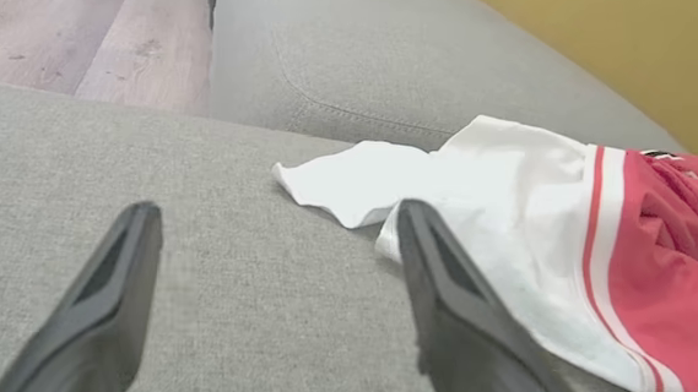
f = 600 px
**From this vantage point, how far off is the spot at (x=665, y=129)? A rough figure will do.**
About 88 centimetres

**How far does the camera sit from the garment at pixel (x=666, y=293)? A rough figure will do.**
About 29 centimetres

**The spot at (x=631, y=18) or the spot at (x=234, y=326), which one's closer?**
The spot at (x=234, y=326)

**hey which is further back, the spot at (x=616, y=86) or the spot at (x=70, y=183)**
The spot at (x=616, y=86)

